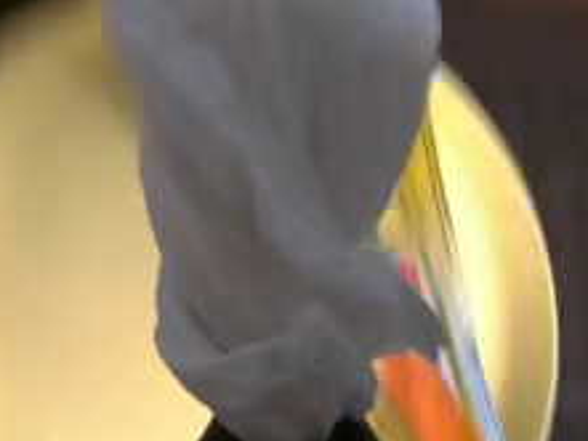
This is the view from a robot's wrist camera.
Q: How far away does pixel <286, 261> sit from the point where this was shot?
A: 7.8 centimetres.
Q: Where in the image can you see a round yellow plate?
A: <19, 352>
